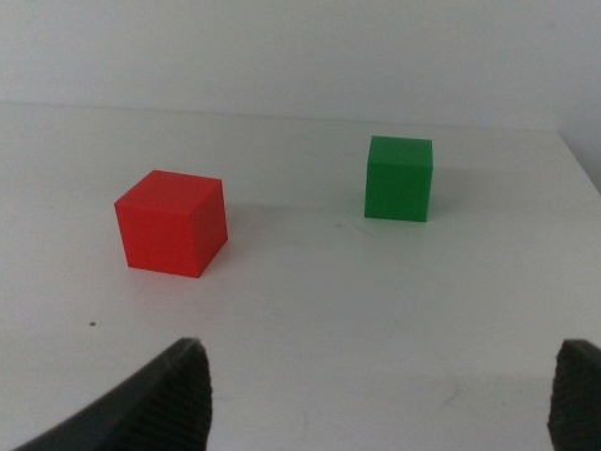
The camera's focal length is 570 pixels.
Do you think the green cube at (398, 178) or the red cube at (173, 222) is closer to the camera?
the red cube
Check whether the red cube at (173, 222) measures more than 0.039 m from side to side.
yes
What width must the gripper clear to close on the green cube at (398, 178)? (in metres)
0.050 m
